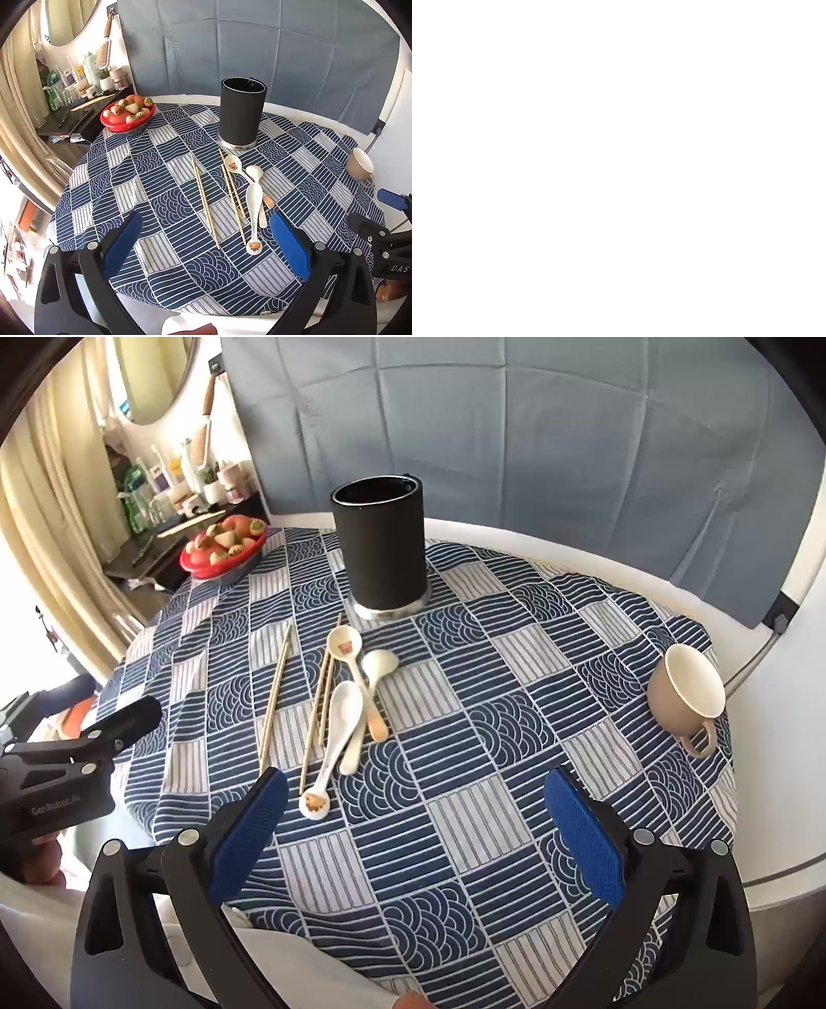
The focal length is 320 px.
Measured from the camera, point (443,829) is 258 mm away.
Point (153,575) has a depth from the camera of 475 mm.
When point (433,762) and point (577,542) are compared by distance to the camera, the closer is point (433,762).
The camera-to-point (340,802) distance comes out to 278 mm.
